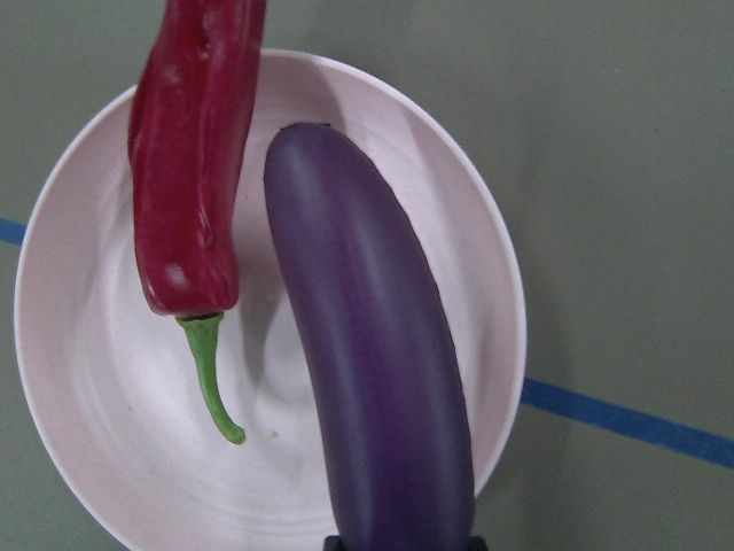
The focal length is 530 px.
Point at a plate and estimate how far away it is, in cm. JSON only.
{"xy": [103, 459], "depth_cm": 22.5}
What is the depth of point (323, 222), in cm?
15.5
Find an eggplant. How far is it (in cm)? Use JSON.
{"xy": [372, 379], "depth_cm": 14.8}
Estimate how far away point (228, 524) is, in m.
0.22
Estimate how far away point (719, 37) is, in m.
0.19
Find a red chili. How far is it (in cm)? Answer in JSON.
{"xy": [195, 149], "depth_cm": 17.9}
